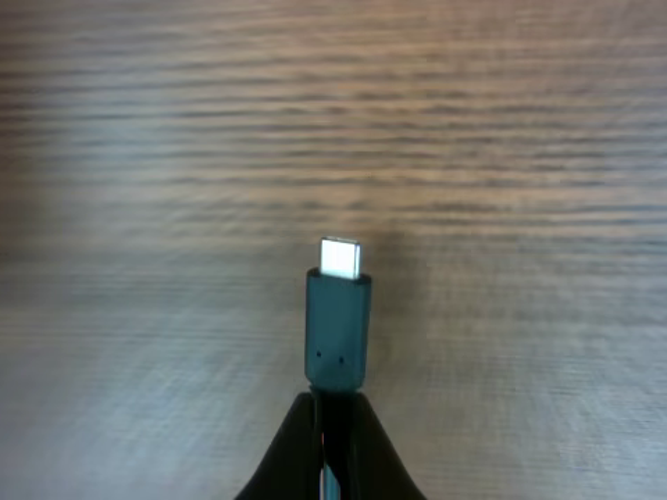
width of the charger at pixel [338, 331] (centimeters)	1.3
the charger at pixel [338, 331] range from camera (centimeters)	9.0
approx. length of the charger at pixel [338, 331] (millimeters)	32
